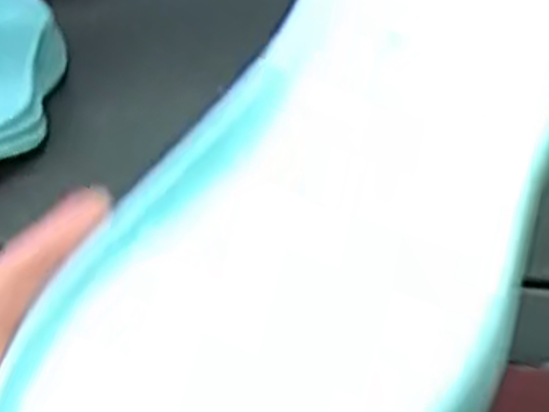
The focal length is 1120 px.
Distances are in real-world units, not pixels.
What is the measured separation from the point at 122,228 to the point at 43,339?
0.032 meters

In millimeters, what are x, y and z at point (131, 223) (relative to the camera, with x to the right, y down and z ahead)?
(-32, 4, 250)

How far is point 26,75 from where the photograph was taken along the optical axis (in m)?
0.540

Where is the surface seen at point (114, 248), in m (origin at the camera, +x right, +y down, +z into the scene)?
(-0.035, 0.009, 0.247)

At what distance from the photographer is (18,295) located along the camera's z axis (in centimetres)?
24.2

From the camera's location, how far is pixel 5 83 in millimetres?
530

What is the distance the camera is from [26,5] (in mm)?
614

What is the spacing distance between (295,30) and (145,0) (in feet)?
1.771

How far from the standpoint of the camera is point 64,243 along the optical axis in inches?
9.89

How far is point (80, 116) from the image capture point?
0.578 m

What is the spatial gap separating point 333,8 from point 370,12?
0.45 inches

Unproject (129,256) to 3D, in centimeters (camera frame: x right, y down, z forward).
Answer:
(-3.2, 1.1, 24.8)

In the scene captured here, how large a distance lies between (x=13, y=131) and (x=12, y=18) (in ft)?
0.421

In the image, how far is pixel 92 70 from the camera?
0.643 m

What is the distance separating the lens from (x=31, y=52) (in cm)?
55.9

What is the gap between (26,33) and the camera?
58.4 cm
